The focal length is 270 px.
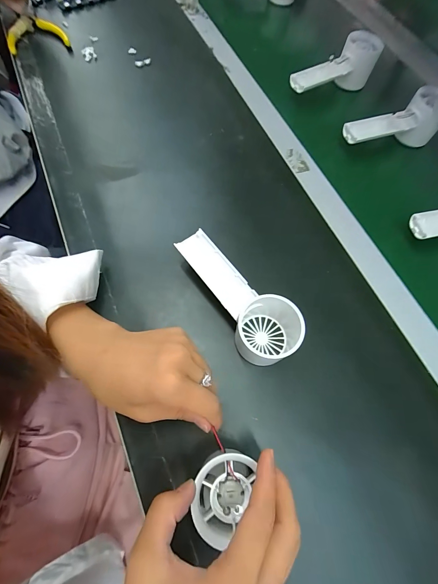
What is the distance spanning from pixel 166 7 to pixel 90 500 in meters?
0.779

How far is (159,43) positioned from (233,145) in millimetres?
245

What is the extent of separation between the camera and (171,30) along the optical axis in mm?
481

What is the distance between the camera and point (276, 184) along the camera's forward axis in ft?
1.205

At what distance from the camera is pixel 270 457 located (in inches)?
7.00

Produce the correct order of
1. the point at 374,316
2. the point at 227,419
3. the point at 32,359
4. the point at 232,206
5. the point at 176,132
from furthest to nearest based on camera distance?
1. the point at 176,132
2. the point at 232,206
3. the point at 374,316
4. the point at 227,419
5. the point at 32,359

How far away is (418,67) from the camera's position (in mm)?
573

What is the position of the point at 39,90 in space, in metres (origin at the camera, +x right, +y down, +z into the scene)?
(-0.259, -0.291, 0.413)

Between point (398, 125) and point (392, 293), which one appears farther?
point (398, 125)

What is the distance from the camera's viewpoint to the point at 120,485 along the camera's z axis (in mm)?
378

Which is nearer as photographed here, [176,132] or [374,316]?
[374,316]

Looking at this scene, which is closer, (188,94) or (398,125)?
(398,125)

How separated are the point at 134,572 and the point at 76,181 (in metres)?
0.375

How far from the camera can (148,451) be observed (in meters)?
0.243

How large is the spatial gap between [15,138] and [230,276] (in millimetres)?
557

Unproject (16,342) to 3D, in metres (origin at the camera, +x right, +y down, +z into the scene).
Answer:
(-0.132, 0.033, 0.180)

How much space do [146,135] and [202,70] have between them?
6.03 inches

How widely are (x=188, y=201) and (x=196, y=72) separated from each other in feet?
0.798

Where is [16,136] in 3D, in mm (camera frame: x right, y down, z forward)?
(-388, -297, 545)

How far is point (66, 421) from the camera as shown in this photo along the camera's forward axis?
1.073 ft

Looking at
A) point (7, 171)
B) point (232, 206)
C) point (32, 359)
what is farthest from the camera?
point (7, 171)

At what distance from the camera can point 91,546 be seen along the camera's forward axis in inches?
10.90

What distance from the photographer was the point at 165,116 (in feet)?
1.377
